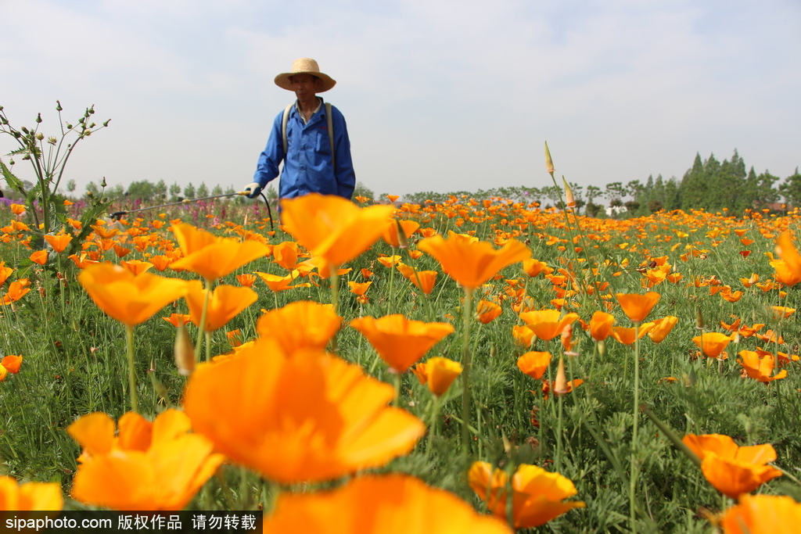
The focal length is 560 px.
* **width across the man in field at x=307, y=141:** 0.49 m
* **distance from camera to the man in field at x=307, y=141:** 3.38 m
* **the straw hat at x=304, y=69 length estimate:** 0.36 m
